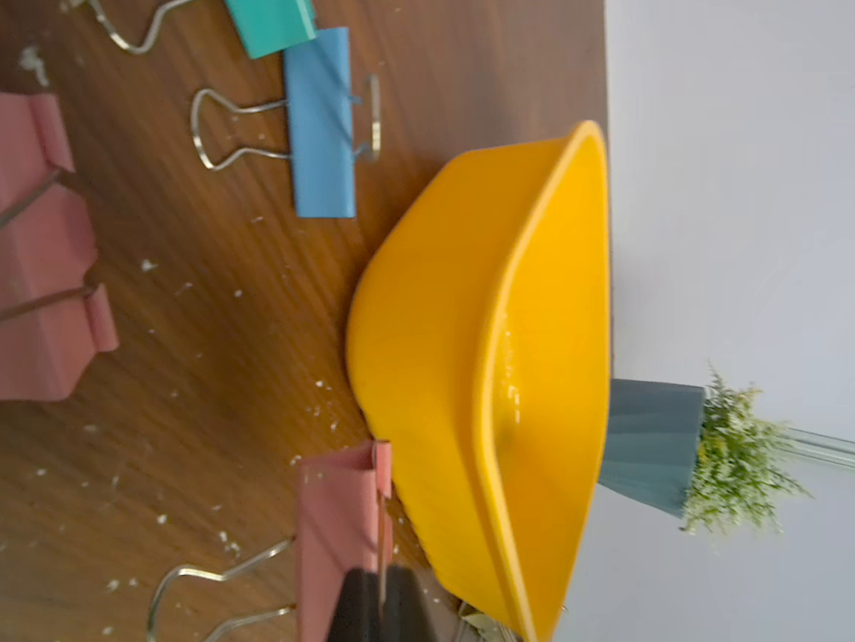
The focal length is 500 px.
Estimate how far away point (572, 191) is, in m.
0.255
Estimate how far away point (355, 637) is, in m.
0.074
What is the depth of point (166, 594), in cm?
14.6
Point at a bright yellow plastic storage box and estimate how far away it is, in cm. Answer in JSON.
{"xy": [481, 322], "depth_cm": 14.9}
